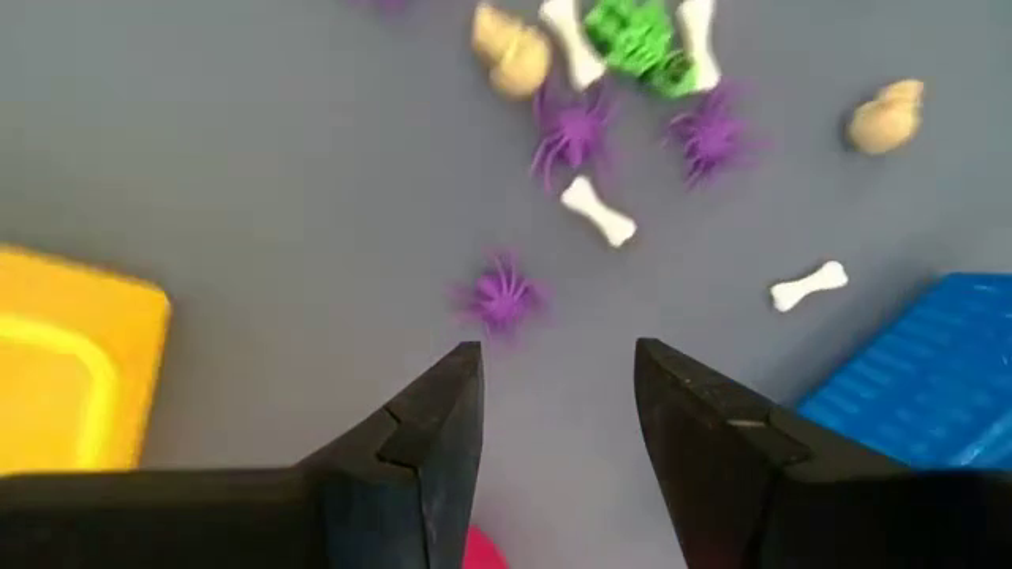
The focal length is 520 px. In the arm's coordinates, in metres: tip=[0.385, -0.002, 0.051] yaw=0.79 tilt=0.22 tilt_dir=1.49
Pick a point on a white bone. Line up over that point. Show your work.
White bone: pixel (581, 199)
Where the gripper would land: (508, 305)
Gap right in the image ≈ 0.021 m
Gap up in the image ≈ 0.033 m
Image right, in the arm's axes = (cos(yaw), sin(yaw)) = (cos(0.79), sin(0.79)) = (0.704, 0.710)
Image up, in the arm's axes = (-sin(yaw), cos(yaw)) = (-0.710, 0.704)
Move = gap right * image right + gap up * image up = 0.021 * (0.704, 0.710) + 0.033 * (-0.710, 0.704) = (-0.009, 0.038) m
New position = tip + move = (0.385, -0.002) + (-0.009, 0.038) = (0.376, 0.036) m
Length of the move = sqrt((-0.009)^2 + 0.038^2) = 0.039 m
Lined up to begin with (within 0.02 m)? 0.039 >= 0.02, so no
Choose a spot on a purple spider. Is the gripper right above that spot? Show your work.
Purple spider: pixel (707, 131)
Where the gripper would land: (508, 305)
Gap right in the image ≈ 0.059 m
Gap up in the image ≈ 0.053 m
Image right, in the arm's axes = (cos(yaw), sin(yaw)) = (cos(0.79), sin(0.79)) = (0.704, 0.710)
Image up, in the arm's axes = (-sin(yaw), cos(yaw)) = (-0.710, 0.704)
Move = gap right * image right + gap up * image up = 0.059 * (0.704, 0.710) + 0.053 * (-0.710, 0.704) = (0.004, 0.079) m
New position = tip + move = (0.385, -0.002) + (0.004, 0.079) = (0.389, 0.077) m
Length of the move = sqrt(0.004^2 + 0.079^2) = 0.079 m
Lined up (within 0.02 m)? 0.079 >= 0.02, so no
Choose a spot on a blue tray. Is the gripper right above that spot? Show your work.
Blue tray: pixel (914, 397)
Where the gripper would land: (508, 305)
Gap right in the image ≈ 0.117 m
Gap up in the image ≈ -0.024 m
Image right, in the arm's axes = (cos(yaw), sin(yaw)) = (cos(0.79), sin(0.79)) = (0.704, 0.710)
Image up, in the arm's axes = (-sin(yaw), cos(yaw)) = (-0.710, 0.704)
Move = gap right * image right + gap up * image up = 0.117 * (0.704, 0.710) + (-0.024) * (-0.710, 0.704) = (0.099, 0.066) m
New position = tip + move = (0.385, -0.002) + (0.099, 0.066) = (0.484, 0.064) m
Length of the move = sqrt(0.099^2 + 0.066^2) = 0.119 m
Lined up (within 0.02 m)? 0.119 >= 0.02, so no
